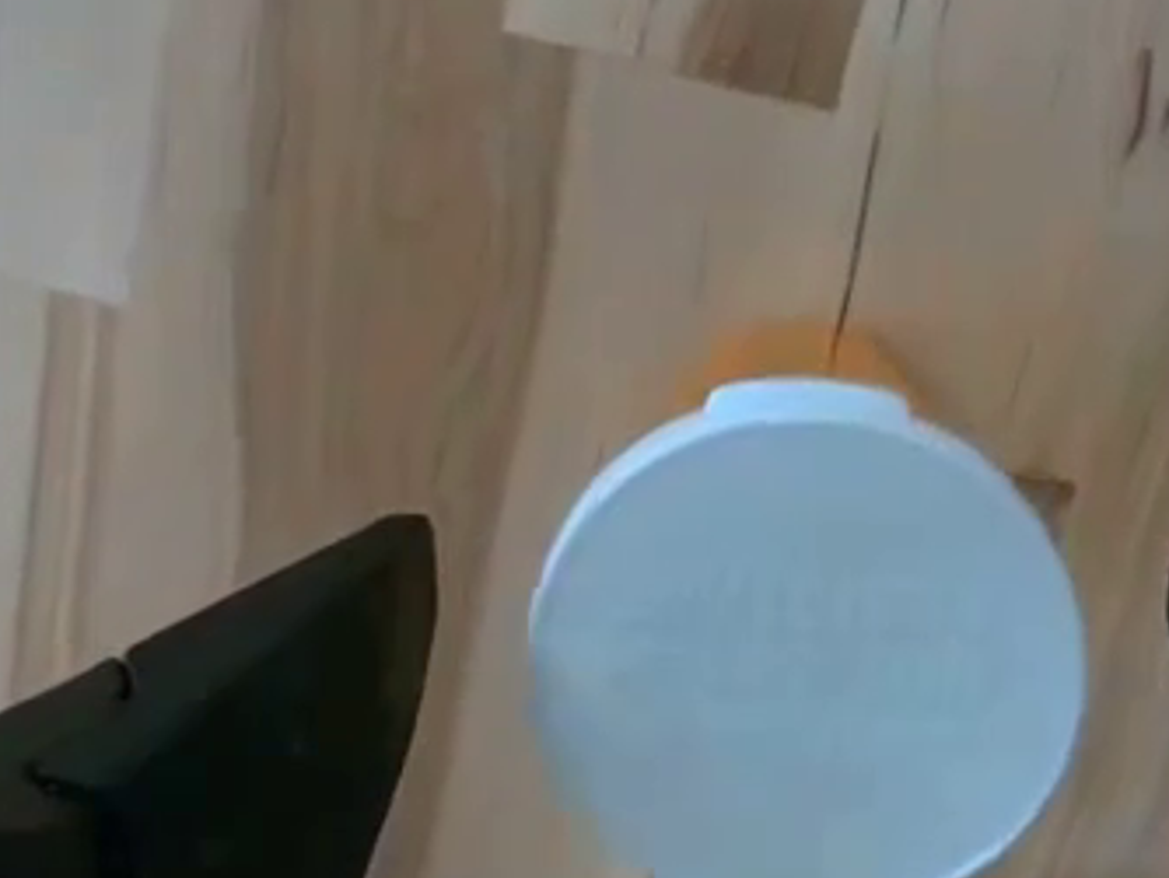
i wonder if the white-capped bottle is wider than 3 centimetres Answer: yes
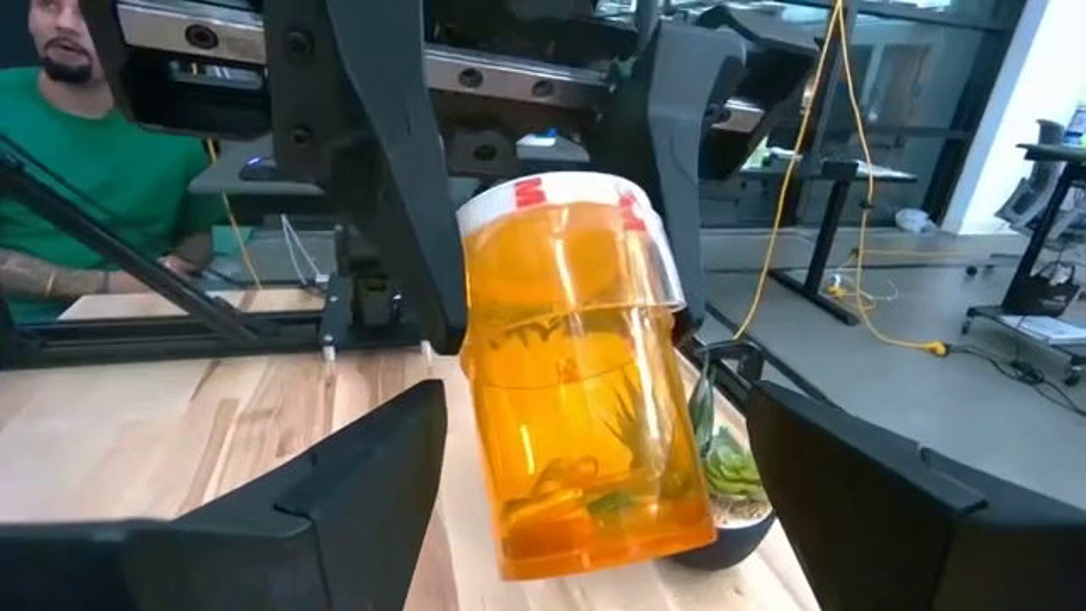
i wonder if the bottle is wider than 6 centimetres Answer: no
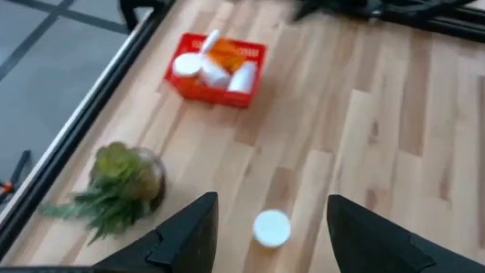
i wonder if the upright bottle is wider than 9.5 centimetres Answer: no
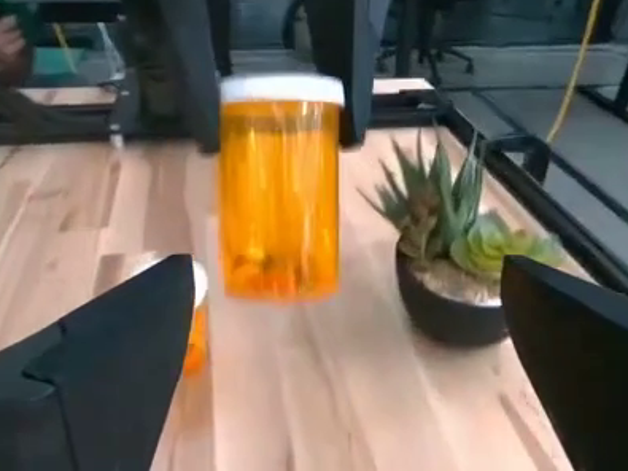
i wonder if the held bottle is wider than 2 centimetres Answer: yes
